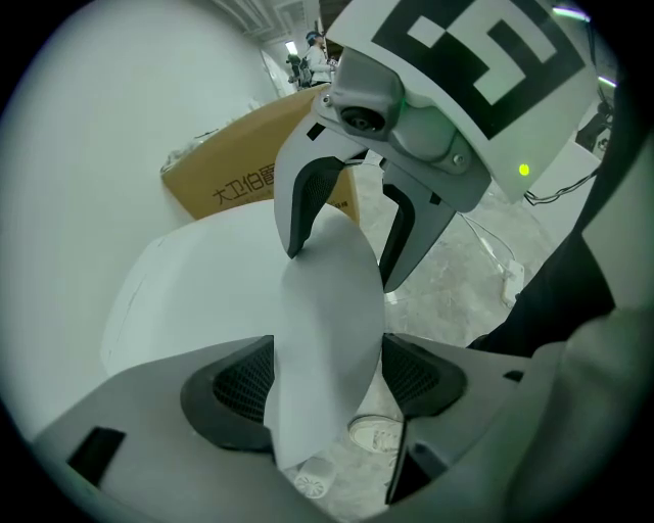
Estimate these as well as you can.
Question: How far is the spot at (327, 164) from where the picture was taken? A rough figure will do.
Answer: Approx. 0.09 meters.

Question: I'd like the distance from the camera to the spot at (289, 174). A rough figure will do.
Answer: Approx. 0.10 meters.

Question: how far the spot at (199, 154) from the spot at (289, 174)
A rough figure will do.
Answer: Approx. 0.66 meters.

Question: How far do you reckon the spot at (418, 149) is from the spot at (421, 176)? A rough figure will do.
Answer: Approx. 0.02 meters.

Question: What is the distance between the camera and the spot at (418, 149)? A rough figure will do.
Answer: Approx. 0.05 meters.

